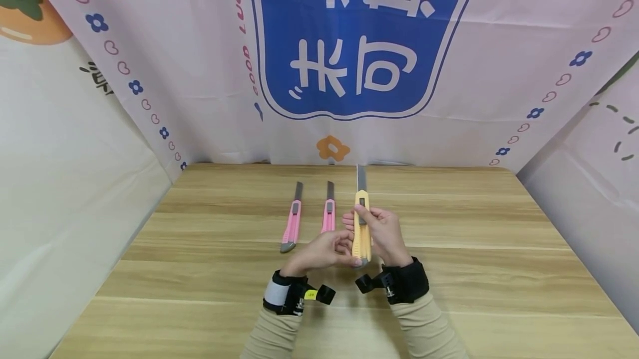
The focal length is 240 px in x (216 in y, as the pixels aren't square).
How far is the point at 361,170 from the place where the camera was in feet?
1.462

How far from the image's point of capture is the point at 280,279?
0.371 m

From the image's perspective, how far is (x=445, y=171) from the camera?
725 millimetres

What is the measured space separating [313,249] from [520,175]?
27.36 inches

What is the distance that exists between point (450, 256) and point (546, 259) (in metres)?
0.202

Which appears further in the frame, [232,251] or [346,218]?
[232,251]

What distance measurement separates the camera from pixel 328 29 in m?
0.427

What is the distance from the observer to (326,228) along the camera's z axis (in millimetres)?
569

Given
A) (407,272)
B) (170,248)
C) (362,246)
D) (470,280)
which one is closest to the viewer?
(407,272)

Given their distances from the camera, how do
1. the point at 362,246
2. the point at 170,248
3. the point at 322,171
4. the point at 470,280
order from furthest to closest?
1. the point at 322,171
2. the point at 170,248
3. the point at 470,280
4. the point at 362,246

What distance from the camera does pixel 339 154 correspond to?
27.93 inches

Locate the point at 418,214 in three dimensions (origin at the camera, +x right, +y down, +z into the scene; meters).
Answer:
(0.229, 0.097, 0.605)

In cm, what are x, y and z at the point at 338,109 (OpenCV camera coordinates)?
(2.7, -19.4, 59.2)

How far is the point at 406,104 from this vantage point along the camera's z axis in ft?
1.887

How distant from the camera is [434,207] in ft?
2.030

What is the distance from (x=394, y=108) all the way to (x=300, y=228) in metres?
0.395

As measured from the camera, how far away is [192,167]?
2.463ft

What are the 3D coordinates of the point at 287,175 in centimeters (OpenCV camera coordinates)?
(-11.9, -1.6, 72.1)

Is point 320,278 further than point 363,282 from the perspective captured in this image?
Yes

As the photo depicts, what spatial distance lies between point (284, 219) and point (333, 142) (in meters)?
0.272

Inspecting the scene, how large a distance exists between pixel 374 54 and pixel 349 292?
0.550 metres

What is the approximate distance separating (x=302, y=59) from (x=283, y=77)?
0.057 meters

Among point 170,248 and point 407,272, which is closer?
point 407,272
